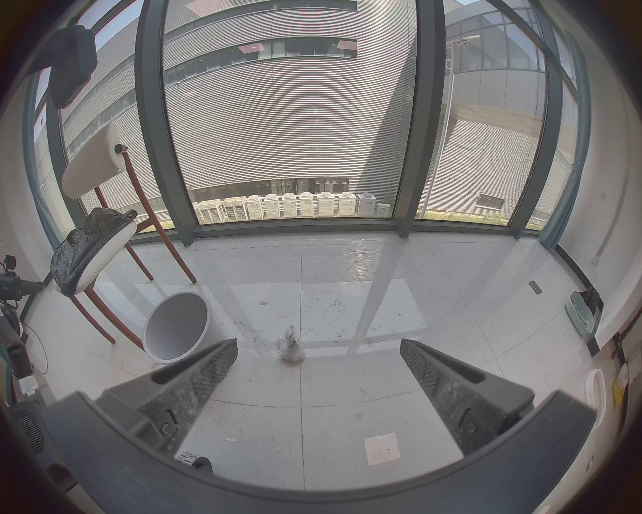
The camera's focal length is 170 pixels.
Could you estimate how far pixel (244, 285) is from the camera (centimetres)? 78.6 centimetres
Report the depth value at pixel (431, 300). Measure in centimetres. 71.9 centimetres
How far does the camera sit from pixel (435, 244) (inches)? 41.7 inches
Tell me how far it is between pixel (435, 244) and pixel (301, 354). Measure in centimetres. 108.3 centimetres
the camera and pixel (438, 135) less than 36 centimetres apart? no
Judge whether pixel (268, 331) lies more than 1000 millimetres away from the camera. no
